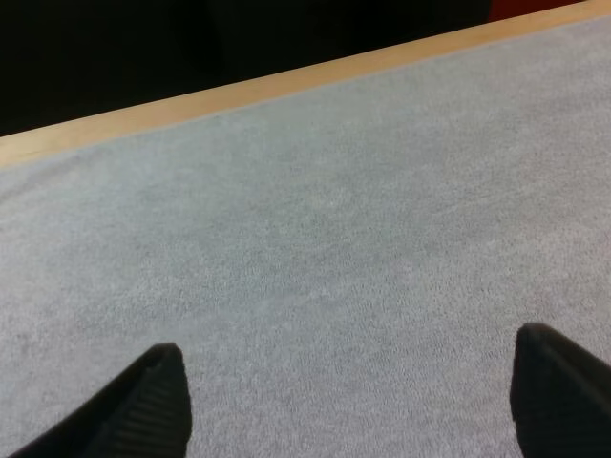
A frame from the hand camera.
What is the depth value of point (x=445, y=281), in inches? 14.2 in
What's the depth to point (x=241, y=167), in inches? 18.0 in
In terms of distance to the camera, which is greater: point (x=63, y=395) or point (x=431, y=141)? point (x=431, y=141)
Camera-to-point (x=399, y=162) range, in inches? 17.3 in
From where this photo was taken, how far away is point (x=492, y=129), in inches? 18.1 in
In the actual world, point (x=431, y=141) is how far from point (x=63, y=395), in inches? 12.2 in
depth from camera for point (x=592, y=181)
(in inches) 16.0 in
